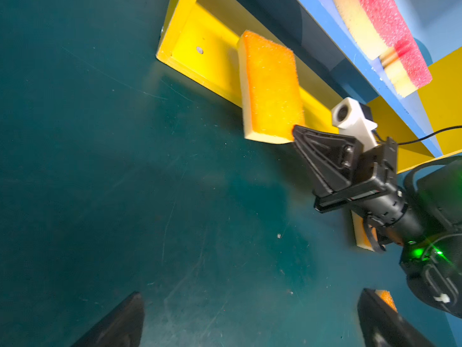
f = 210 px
**Question:** Okay, and how long is the orange sponge near 273,110, in inches? Just the number.
**Answer:** 4.6

**Question:** How far away from the viewer does the orange sponge near 273,110 sit, in inches? Just the number.
**Answer:** 8.7

**Question:** Q: distance between the pink sponge near 364,1 and the orange sponge near 273,110, in inches? Just the number.
**Answer:** 5.3

